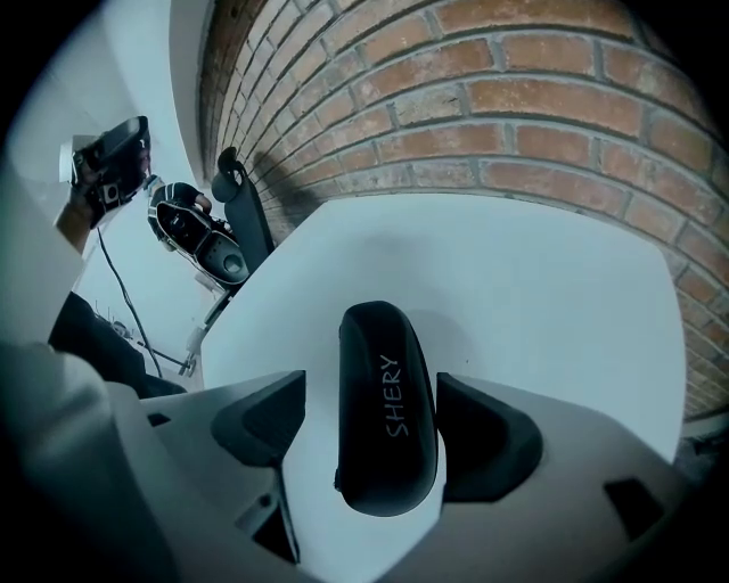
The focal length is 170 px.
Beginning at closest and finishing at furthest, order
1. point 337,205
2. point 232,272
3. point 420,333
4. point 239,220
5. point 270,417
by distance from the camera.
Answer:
point 270,417, point 420,333, point 337,205, point 239,220, point 232,272

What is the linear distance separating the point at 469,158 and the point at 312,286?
13.48 inches

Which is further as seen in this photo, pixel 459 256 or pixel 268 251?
pixel 268 251

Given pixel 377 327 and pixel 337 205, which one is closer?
pixel 377 327

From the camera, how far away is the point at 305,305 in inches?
10.62

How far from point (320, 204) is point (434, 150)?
471 millimetres

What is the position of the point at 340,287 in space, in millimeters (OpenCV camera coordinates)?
(-39, -5, 262)

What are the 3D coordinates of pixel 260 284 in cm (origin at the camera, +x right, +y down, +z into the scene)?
(-26.3, -1.7, 39.3)

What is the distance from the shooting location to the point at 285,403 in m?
0.074

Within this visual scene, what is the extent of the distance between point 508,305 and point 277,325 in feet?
1.066

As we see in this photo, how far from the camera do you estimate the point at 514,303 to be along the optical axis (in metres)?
0.144

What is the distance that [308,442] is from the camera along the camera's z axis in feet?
0.465

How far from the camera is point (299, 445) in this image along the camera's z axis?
142 millimetres

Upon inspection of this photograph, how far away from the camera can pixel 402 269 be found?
9.14 inches

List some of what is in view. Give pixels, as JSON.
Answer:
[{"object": "white table", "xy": [547, 296]}]

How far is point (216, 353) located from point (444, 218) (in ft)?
1.771

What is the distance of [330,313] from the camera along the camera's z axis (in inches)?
9.38

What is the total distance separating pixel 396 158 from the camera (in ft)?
0.959
